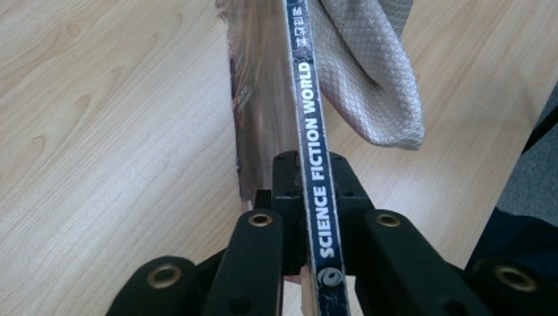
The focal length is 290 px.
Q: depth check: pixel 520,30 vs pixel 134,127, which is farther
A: Pixel 520,30.
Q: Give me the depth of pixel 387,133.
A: 0.125 meters.
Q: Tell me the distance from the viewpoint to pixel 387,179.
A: 0.270 meters.
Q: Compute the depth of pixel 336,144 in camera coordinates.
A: 0.272 meters.
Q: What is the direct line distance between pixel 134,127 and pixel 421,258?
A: 0.252 meters.
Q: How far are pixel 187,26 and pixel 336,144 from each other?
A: 0.186 meters.
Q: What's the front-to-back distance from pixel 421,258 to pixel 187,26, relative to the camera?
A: 0.223 meters.
